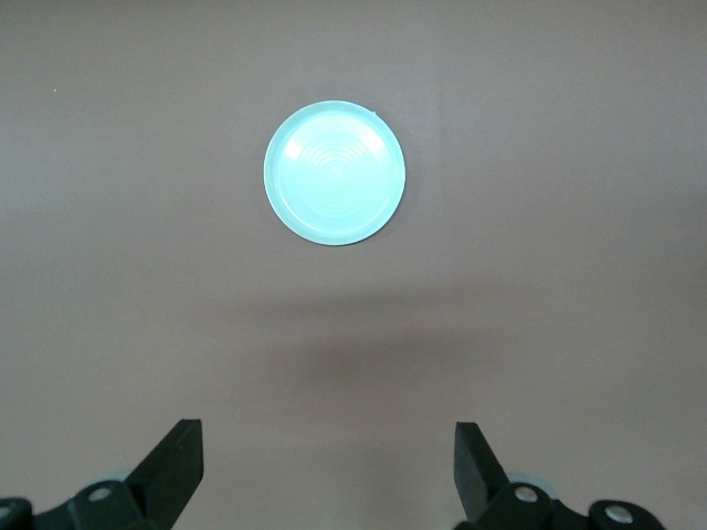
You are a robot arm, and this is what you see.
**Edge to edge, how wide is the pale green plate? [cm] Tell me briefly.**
The physical width of the pale green plate comes out to 19 centimeters.

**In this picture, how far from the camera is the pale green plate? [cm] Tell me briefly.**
The pale green plate is at a depth of 57 centimeters.

